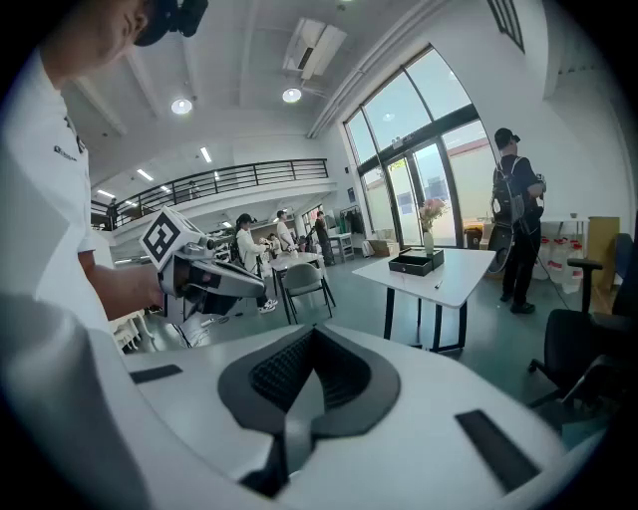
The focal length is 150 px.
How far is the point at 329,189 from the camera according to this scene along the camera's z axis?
511.9cm

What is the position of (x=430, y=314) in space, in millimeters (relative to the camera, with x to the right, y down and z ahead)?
(1166, 646, 1278)

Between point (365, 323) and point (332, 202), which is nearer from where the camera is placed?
point (365, 323)

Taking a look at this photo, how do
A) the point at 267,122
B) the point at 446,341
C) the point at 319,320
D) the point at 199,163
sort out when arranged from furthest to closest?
1. the point at 267,122
2. the point at 199,163
3. the point at 319,320
4. the point at 446,341

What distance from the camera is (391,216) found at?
387.1cm

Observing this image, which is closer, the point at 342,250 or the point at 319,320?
the point at 319,320

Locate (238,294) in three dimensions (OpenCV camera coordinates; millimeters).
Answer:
(-105, 57, 185)

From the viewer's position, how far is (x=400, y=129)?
9.010ft

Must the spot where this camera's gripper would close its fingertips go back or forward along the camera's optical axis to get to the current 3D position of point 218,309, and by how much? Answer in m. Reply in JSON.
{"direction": "forward", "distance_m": 0.100}

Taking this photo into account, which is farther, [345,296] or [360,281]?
[360,281]

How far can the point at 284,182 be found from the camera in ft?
14.788

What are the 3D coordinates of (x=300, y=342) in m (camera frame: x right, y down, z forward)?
(-0.011, 0.059, 0.089)

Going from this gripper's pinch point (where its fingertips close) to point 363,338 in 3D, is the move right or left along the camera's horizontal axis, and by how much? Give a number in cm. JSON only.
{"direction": "right", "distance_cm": 3.6}

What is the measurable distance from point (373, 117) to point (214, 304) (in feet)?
16.850

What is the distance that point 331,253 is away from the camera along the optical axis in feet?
13.248

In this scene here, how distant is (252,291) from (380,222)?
15.166ft

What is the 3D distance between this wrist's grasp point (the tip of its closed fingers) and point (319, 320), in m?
1.860

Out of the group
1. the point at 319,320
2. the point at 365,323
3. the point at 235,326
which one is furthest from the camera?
the point at 235,326

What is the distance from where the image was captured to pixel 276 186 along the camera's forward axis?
4414mm

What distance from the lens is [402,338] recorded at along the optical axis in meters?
1.133

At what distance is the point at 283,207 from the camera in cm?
562.9

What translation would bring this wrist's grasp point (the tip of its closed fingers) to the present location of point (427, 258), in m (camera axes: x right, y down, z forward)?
(0.607, -0.016, 0.609)

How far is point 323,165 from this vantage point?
5.136 meters

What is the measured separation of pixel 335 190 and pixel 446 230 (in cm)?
375.6

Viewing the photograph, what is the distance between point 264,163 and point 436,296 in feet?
17.472

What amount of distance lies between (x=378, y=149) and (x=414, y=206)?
1854mm

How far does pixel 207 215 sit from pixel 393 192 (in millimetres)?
5432
